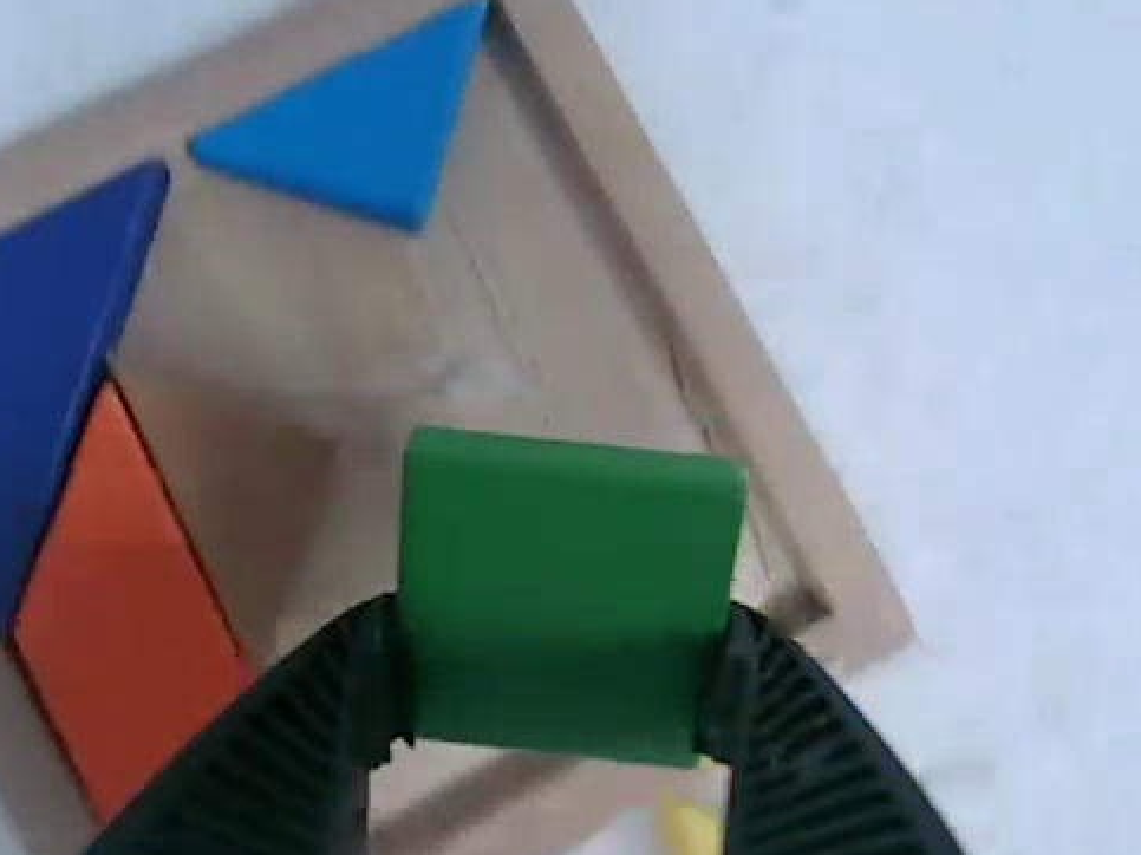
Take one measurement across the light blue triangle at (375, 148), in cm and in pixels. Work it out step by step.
True size ≈ 2.6 cm
Opposite edges: (333, 66), (417, 230)
Size in the image = √((417 - 333)² + (230 - 66)²) = 184 px
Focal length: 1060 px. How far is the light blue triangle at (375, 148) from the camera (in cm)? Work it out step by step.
Distance from the camera = focal length · true size / size in the image = 1060 · 2.6 / 184 = 15.0 cm
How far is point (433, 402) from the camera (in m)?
0.158
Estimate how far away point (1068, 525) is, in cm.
17.0
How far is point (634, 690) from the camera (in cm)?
11.9
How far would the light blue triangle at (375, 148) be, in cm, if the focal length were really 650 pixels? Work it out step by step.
Distance from the camera = focal length · true size / size in the image = 650 · 2.6 / 184 = 9.2 cm
